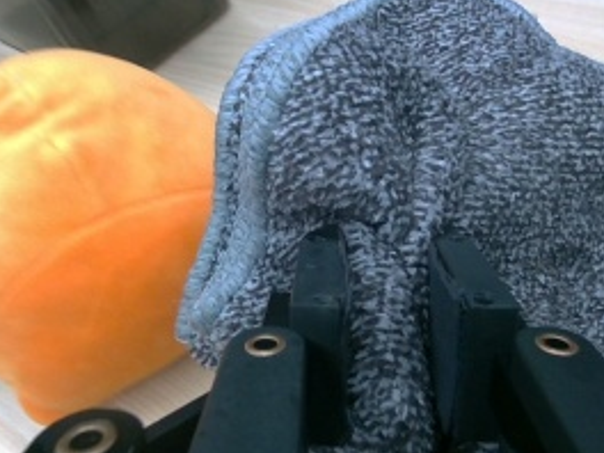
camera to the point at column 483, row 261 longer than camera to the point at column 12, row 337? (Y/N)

N

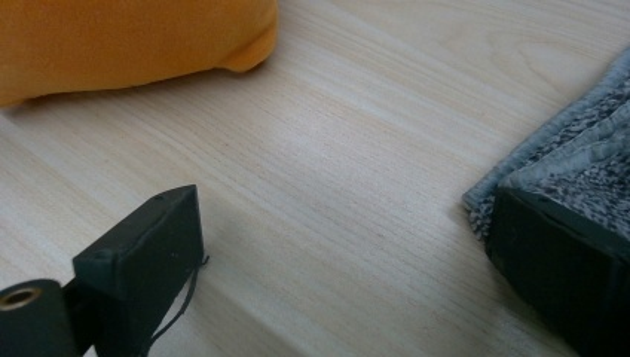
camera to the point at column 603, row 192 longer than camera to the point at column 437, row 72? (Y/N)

N

